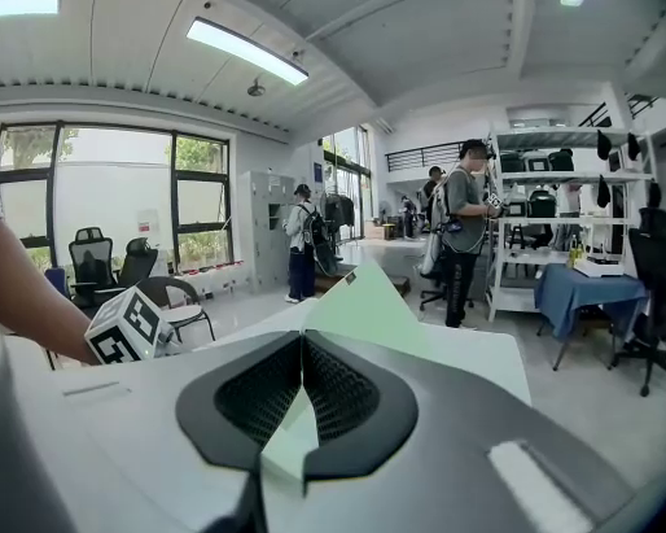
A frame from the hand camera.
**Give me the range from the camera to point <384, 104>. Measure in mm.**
The camera is 2241 mm from point <384, 104>.

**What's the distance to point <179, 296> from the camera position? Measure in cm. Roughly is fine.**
Point <179, 296> sits about 198 cm away.

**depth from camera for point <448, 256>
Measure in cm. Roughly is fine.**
About 160 cm.

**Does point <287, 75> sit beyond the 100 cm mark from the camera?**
Yes

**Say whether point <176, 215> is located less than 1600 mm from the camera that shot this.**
No

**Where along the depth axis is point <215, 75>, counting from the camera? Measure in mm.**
The depth is 1385 mm.

